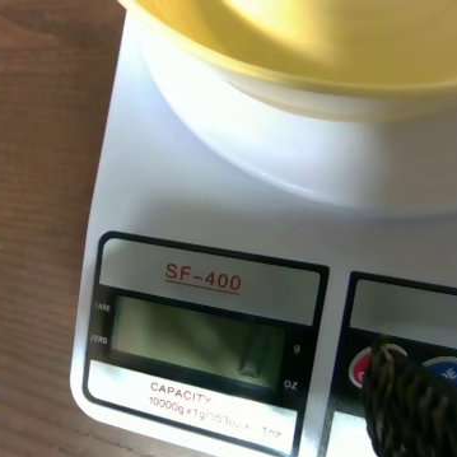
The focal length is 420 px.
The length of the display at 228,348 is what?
2.0 inches
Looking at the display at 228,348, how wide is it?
0.7 inches
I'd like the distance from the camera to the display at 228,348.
4.7 inches
